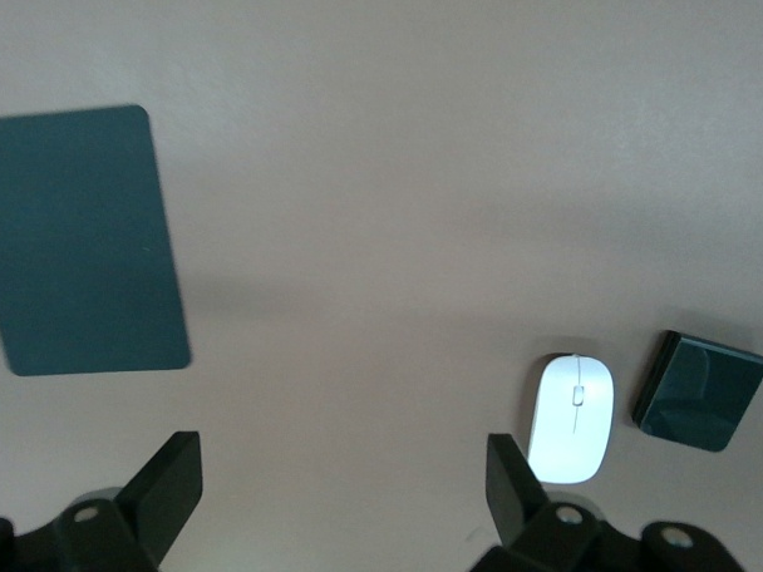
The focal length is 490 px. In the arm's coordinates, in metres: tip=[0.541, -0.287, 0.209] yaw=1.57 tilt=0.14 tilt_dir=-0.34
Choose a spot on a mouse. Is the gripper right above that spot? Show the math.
Mouse: at (572, 422)
Spot straight below the gripper: (373, 295)
Gap right in the image: about 0.151 m
Gap up in the image: about -0.094 m
Image right, in the arm's axes = (cos(yaw), sin(yaw)) = (cos(1.57), sin(1.57)) = (0.001, 1.000)
Image up, in the arm's axes = (-sin(yaw), cos(yaw)) = (-1.000, 0.001)
Move = gap right * image right + gap up * image up = 0.151 * (0.001, 1.000) + (-0.094) * (-1.000, 0.001) = (0.094, 0.151) m
Target = tip + move = (0.541, -0.287) + (0.094, 0.151) = (0.635, -0.136) m
Distance to move = sqrt(0.094^2 + 0.151^2) = 0.178 m
Lined up (within 0.02 m)? 0.178 >= 0.02, so no
